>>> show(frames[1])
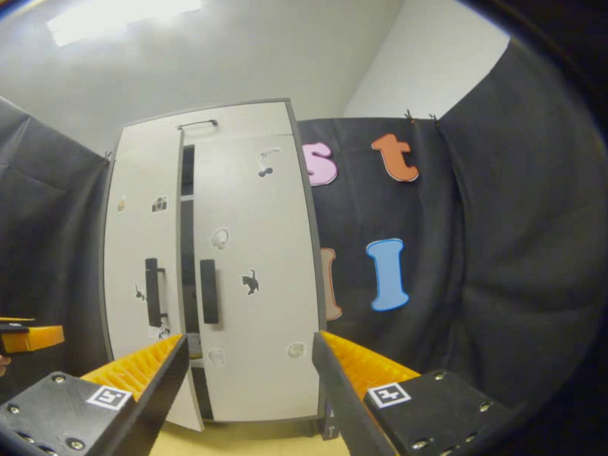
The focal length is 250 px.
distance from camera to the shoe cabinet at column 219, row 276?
45.8 centimeters.
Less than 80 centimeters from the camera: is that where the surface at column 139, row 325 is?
Yes.
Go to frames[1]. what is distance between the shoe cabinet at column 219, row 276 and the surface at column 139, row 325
22.0 centimeters.
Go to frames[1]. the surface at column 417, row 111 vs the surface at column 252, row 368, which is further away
The surface at column 417, row 111.
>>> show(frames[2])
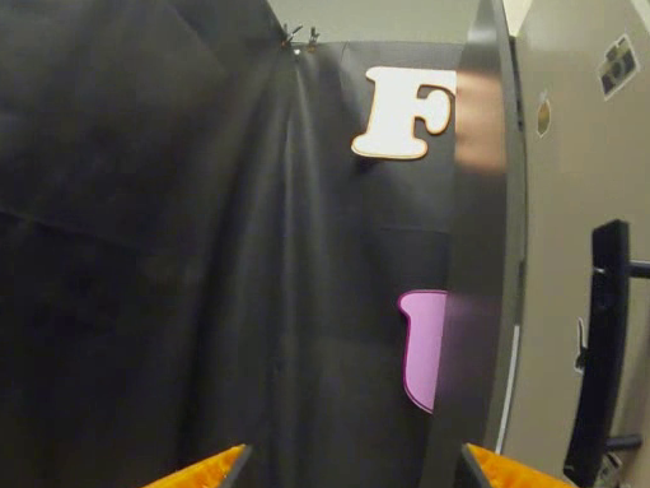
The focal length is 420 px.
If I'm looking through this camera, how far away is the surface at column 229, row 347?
68.5 centimeters.
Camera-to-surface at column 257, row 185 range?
82.1 centimeters.
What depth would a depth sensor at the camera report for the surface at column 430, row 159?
84.7 centimeters.
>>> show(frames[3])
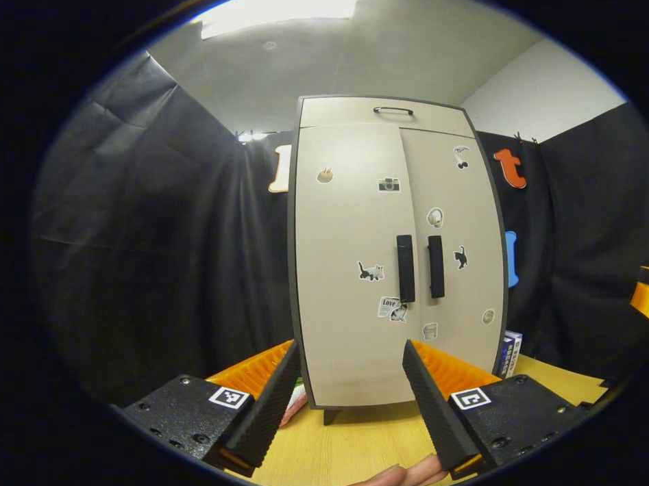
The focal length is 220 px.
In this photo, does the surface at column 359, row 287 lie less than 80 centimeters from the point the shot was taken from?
Yes.
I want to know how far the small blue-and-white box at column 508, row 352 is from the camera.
35.3 centimeters.
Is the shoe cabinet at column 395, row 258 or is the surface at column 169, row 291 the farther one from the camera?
The surface at column 169, row 291.
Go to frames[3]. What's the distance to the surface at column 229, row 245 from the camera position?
85.4 centimeters.
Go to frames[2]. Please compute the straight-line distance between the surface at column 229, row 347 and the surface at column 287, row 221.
33.0 centimeters.
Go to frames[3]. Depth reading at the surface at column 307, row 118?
49.2 centimeters.
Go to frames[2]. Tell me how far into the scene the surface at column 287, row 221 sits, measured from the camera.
87.2 centimeters.
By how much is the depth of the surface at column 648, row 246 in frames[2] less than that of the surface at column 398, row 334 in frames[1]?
72.3 centimeters.
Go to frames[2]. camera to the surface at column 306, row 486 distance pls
72.7 centimeters.
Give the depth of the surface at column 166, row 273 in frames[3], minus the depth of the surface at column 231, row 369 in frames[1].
10.3 centimeters.
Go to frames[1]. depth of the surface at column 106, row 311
37.6 centimeters.
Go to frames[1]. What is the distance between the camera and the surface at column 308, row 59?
161.0 centimeters.
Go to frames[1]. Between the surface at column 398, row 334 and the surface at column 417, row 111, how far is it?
146.1 centimeters.
